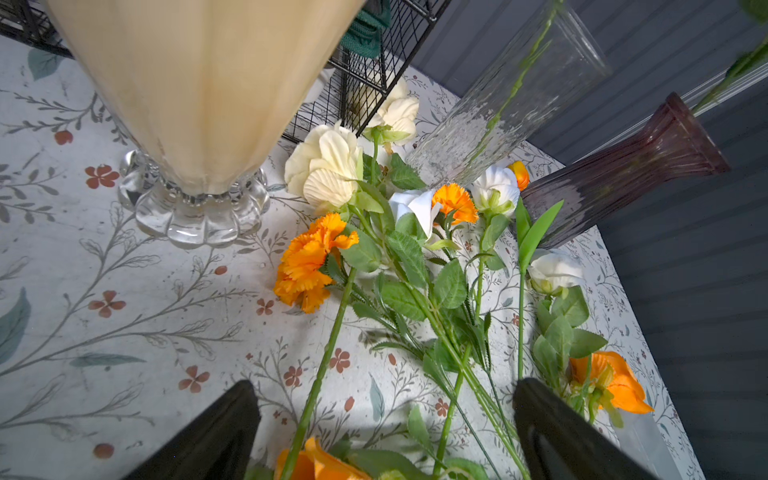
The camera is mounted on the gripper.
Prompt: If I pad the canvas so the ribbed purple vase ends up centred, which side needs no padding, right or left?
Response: Left.

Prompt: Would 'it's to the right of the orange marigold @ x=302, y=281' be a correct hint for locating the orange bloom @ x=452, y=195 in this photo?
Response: Yes.

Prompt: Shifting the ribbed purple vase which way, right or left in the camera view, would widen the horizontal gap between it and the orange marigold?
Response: Right.

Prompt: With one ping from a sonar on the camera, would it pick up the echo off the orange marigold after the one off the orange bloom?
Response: No.

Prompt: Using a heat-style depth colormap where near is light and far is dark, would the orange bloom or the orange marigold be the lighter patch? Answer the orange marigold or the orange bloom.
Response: The orange marigold.

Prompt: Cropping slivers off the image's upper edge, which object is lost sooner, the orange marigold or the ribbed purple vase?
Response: The ribbed purple vase.

